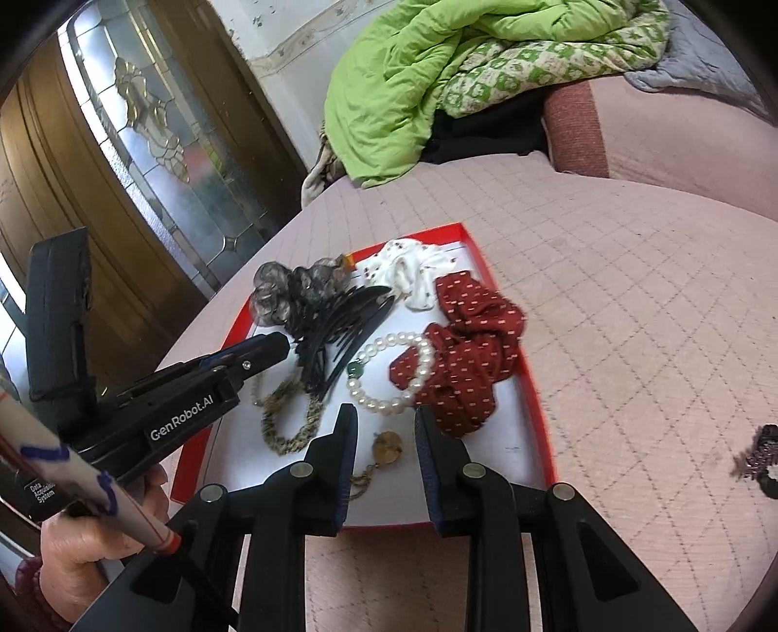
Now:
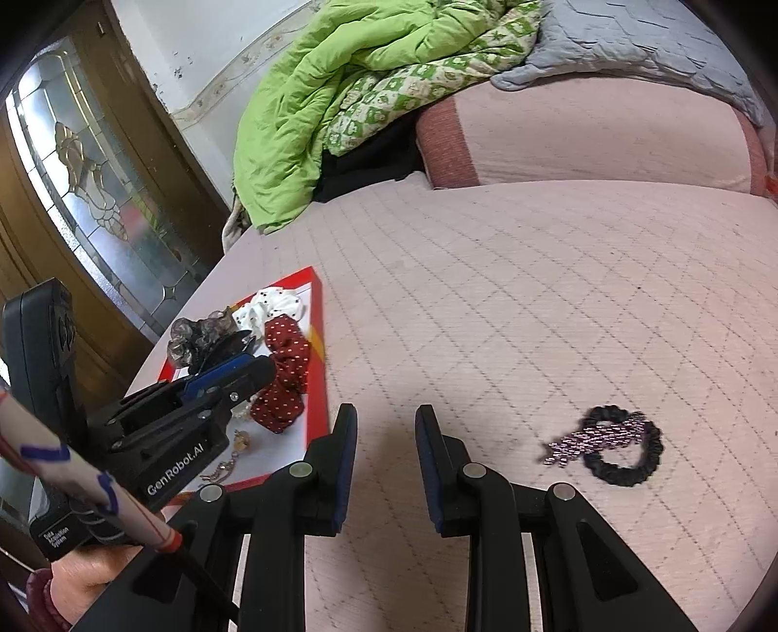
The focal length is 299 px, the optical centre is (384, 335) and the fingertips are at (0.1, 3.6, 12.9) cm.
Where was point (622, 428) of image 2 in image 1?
out of view
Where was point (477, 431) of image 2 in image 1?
[690, 444]
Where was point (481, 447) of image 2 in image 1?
[694, 461]
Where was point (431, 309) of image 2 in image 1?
[621, 300]
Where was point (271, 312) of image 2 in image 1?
[421, 269]
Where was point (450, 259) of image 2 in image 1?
[619, 248]
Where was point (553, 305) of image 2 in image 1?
[723, 319]
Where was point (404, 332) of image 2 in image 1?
[600, 321]
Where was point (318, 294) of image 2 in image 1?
[478, 256]
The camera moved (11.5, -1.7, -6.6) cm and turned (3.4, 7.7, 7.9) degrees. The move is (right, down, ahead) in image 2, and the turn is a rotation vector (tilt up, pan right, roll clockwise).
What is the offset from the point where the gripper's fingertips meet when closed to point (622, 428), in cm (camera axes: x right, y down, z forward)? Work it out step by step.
Match in image 1: out of view, so can't triangulate
Depth ≈ 13.5 cm
Right of the camera ≈ 14.7 cm
Down from the camera ≈ 5.7 cm
From the fingertips = (right, down, depth) - fingertips = (14.7, 5.7, 13.5) - (0.1, 3.6, 12.9) = (14.6, 2.1, 0.6) cm
If I closed now, would that point be between the fingertips? no
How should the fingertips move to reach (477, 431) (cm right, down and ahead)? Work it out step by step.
Match in image 1: (690, 444)
Lens distortion: too large to triangulate
Depth ≈ 18.2 cm
Right of the camera ≈ 6.1 cm
Down from the camera ≈ 6.3 cm
From the fingertips = (right, down, depth) - fingertips = (6.1, 6.3, 18.2) - (0.1, 3.6, 12.9) = (6.0, 2.7, 5.3) cm
If I closed now, would that point be between the fingertips? no
